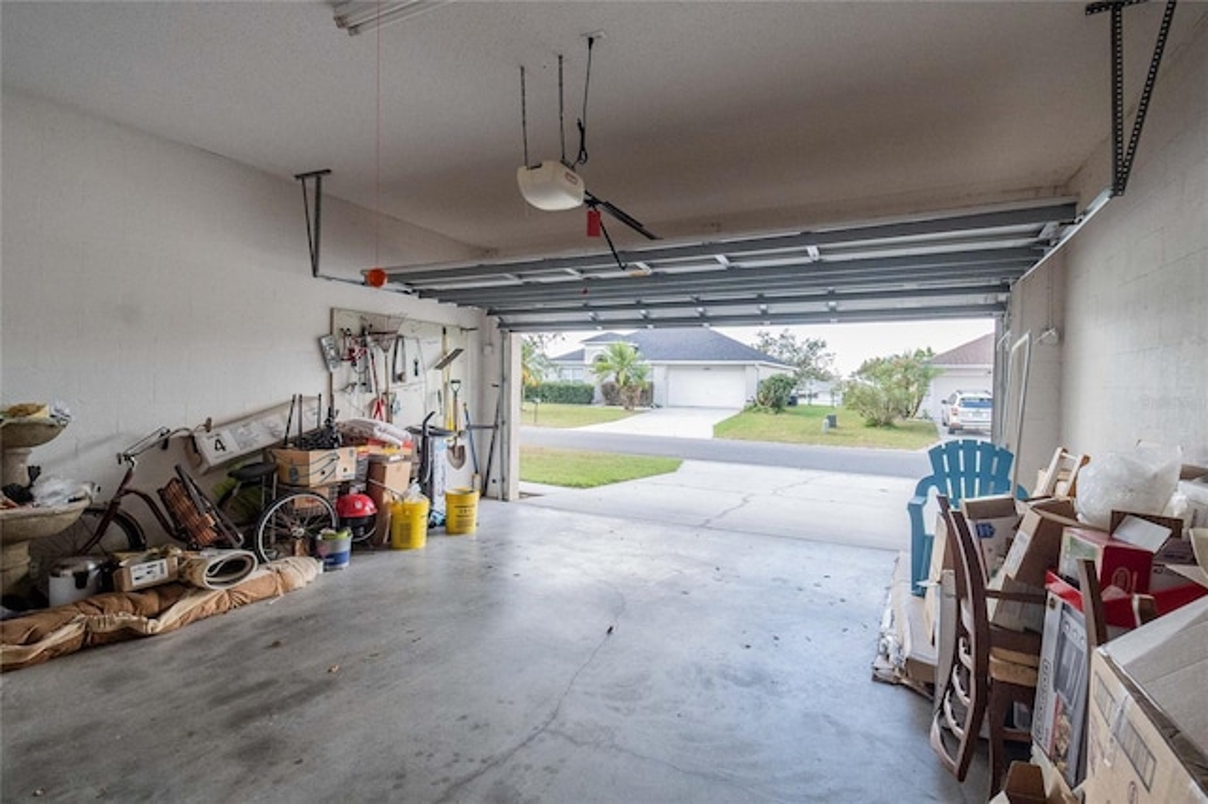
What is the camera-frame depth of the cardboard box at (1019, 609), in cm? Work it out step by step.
Edge pixels: (1002, 572), (1002, 627)
Real span parallel to the image plane ≈ 20.9 cm
Span in pixels = 627 − 572 = 55 px
Focal length ≈ 570 px
Depth = focal length × real span ÷ span in pixels = 570 × 20.9 ÷ 55 = 216.6 cm
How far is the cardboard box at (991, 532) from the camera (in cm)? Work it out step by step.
Edge pixels: (967, 499), (994, 577)
Real span parallel to the image plane ≈ 37.5 cm
Span in pixels = √((994 − 967)² + (577 − 499)²) = 83 px
Depth = focal length × real span ÷ span in pixels = 570 × 37.5 ÷ 83 = 257.5 cm
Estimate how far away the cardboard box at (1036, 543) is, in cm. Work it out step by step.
Edge pixels: (1061, 499), (1028, 587)
Real span parallel to the image plane ≈ 35.1 cm
Span in pixels = √((1061 − 1028)² + (587 − 499)²) = 94 px
Depth = focal length × real span ÷ span in pixels = 570 × 35.1 ÷ 94 = 212.8 cm
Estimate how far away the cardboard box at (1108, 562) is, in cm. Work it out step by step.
Edge pixels: (1059, 553), (1152, 567)
Real span parallel to the image plane ≈ 28.8 cm
Span in pixels = √((1152 − 1059)² + (567 − 553)²) = 94 px
Depth = focal length × real span ÷ span in pixels = 570 × 28.8 ÷ 94 = 174.6 cm
